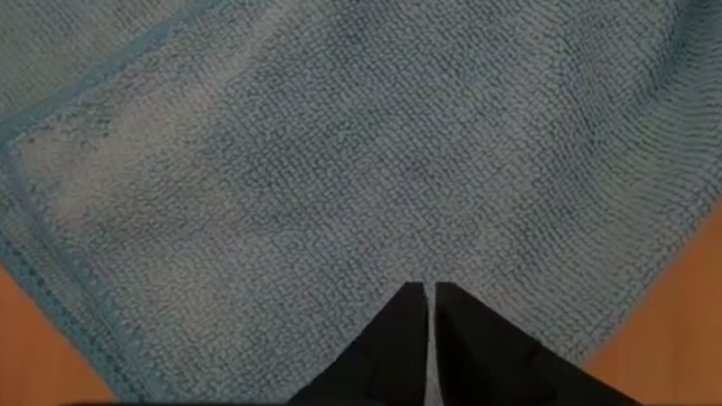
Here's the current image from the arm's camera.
Measure the straight-line distance from the spot at pixel 398,33 to the spot at pixel 301,158. Measure in cm.

4.4 cm.

For this image, is the spot at pixel 68,20 less than 6.3 cm away from the camera? (yes/no)

No.

From where this photo was taken, how far away is the spot at pixel 335,329 in cm?

12.7 cm.

How far from the camera would you say the spot at pixel 301,158 is in cm?

13.3 cm.

How far off is the spot at pixel 398,33 from whoever took this picture in cm?

13.8 cm.

I'm checking: the spot at pixel 453,13 further than 28 cm from the camera? (yes/no)

No.

Please compute the straight-line distance between the spot at pixel 436,239 and the spot at pixel 453,13. Measure in cm.

6.2 cm.

